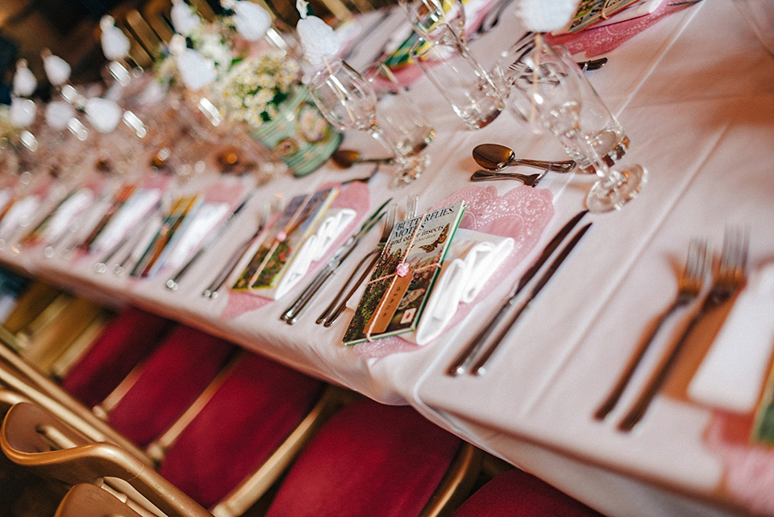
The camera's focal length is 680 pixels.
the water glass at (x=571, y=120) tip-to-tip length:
177 mm
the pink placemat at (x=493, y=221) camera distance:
739 mm
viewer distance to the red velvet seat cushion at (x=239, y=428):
1133 mm
